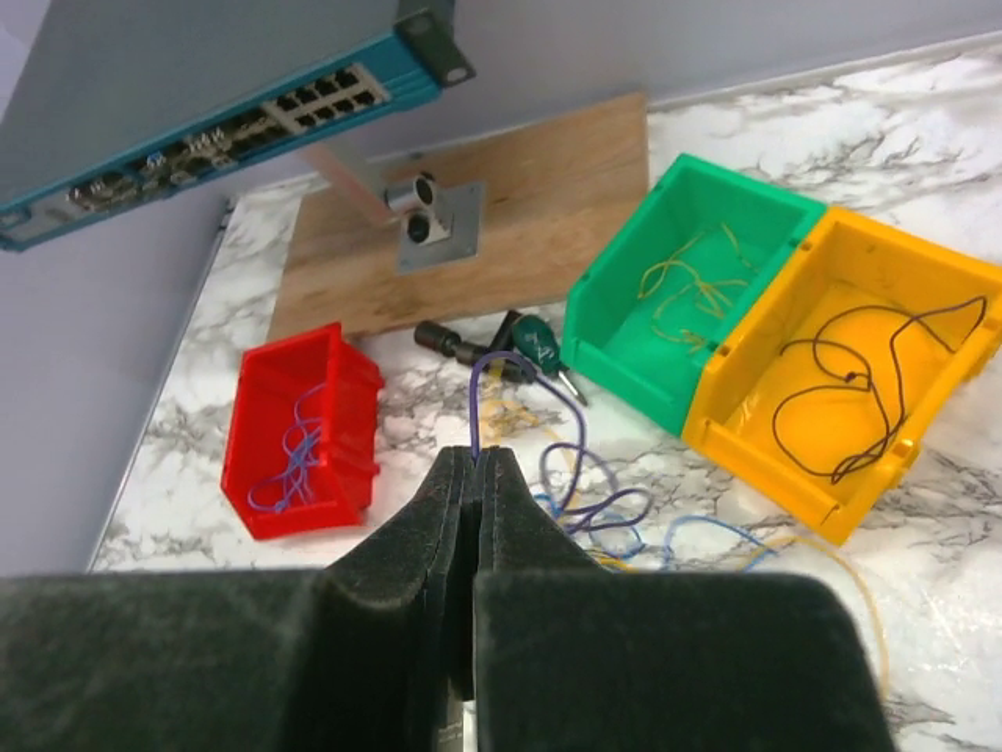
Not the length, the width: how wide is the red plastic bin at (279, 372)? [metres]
About 0.131 m across.
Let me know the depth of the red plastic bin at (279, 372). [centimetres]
About 62.0 cm.
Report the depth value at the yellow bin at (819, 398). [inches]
16.9 in.
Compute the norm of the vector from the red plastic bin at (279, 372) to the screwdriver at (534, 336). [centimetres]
Around 27.2 cm, point to point.
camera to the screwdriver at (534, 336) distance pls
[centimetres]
Around 52.4 cm.
